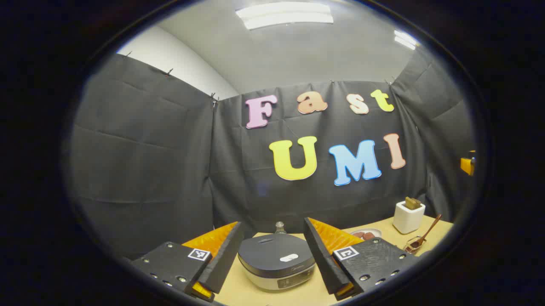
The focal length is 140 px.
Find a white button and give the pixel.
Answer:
(289, 257)

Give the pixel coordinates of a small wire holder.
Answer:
[412, 246]

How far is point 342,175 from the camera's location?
819 millimetres

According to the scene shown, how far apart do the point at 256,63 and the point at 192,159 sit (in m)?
2.386

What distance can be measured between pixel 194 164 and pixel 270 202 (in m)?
0.660

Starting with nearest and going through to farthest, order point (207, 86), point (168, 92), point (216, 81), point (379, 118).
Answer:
1. point (168, 92)
2. point (379, 118)
3. point (207, 86)
4. point (216, 81)

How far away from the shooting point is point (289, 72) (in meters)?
2.323

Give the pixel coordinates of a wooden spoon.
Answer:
[427, 233]

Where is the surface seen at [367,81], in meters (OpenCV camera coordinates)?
(1.005, -0.880, 0.971)

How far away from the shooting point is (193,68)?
4.759ft

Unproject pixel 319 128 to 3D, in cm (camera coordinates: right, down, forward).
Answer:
(35.2, -21.6, 95.3)

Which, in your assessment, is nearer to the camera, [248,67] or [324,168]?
[324,168]

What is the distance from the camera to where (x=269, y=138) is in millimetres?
1024

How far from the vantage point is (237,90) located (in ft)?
9.935

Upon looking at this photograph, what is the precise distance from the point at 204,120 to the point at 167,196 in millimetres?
844

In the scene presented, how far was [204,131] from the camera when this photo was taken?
3.695ft

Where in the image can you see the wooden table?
(242,293)

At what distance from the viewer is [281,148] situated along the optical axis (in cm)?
96.9

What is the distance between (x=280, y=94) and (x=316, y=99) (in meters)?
0.329

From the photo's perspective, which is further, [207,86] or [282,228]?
[207,86]

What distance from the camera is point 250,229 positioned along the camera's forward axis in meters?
0.867

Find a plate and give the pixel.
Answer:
[377, 232]
